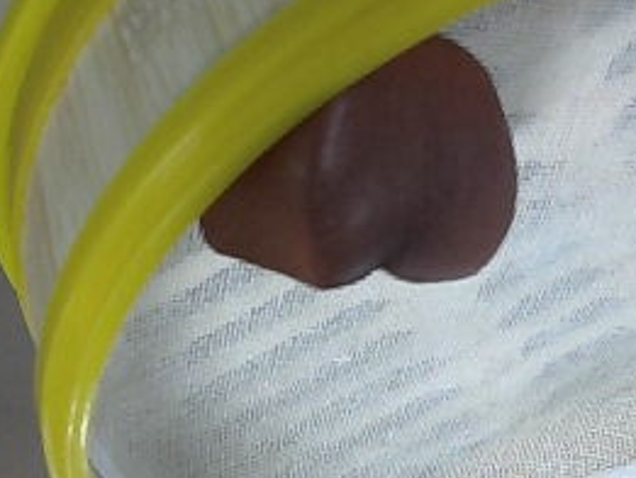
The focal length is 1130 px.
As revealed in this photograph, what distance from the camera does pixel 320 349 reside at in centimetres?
27.3

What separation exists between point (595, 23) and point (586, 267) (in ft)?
0.270

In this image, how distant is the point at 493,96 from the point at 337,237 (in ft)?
0.152

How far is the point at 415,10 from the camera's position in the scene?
162 mm

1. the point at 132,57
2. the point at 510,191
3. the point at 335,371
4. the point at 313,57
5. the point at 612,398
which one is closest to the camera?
the point at 313,57

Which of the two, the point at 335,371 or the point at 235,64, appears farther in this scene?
the point at 335,371

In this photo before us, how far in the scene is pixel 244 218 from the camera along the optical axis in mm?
191

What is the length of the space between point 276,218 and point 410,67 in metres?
0.034

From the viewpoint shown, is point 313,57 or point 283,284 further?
point 283,284

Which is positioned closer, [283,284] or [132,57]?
[132,57]

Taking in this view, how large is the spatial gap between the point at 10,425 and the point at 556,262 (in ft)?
0.782

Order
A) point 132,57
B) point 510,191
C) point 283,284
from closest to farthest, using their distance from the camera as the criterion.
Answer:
point 132,57
point 510,191
point 283,284

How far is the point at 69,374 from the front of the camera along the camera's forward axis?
199mm

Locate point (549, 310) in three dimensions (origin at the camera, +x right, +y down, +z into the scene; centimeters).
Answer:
(6.0, 1.9, 29.1)

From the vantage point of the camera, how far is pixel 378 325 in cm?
27.4

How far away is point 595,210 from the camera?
0.873 feet

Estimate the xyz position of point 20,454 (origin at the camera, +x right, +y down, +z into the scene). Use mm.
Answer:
(-112, 82, 447)

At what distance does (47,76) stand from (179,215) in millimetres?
55

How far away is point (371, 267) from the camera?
7.94 inches

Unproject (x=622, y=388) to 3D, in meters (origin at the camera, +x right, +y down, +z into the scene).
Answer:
(0.088, 0.044, 0.322)

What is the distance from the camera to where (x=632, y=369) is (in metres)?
0.317

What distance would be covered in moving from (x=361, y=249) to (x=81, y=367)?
0.051 m

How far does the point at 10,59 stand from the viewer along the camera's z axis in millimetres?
234
